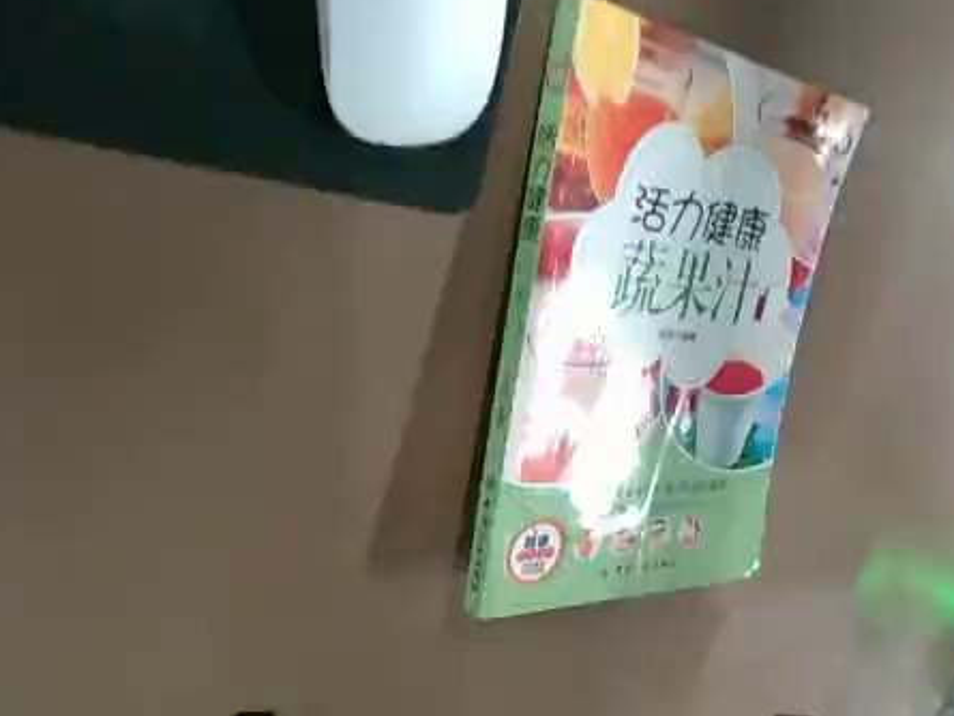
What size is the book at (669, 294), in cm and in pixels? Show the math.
Physical span ≈ 23.9 cm
Edges: (616, 596), (714, 45)
Span in the image = √((714 − 616)² + (596 − 45)²) = 560 px
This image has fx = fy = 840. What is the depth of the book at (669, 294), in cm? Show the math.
Distance from the camera = focal length × physical span / span in the image = 840 × 23.9 / 560 = 35.9 cm
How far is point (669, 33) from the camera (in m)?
0.311
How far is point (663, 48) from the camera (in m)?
0.312
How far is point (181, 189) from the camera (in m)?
0.242
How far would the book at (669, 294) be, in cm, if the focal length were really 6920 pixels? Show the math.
Distance from the camera = focal length × physical span / span in the image = 6920 × 23.9 / 560 = 295.3 cm
